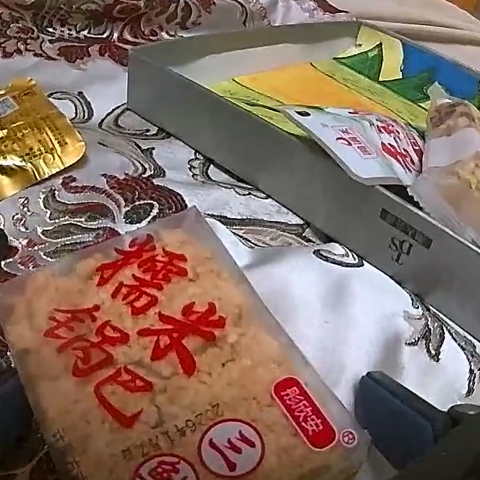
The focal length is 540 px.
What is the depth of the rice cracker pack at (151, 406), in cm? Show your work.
Actual span: about 6.5 cm
Opposite edges: (50, 448), (296, 346)
Span in the image = sqrt((296 - 50)^2 + (448 - 346)^2) = 266 px
Distance = focal length * actual span / span in the image = 540 * 6.5 / 266 = 13.2 cm
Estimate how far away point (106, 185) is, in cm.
20.7
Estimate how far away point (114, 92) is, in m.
0.311
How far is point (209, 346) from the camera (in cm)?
13.3
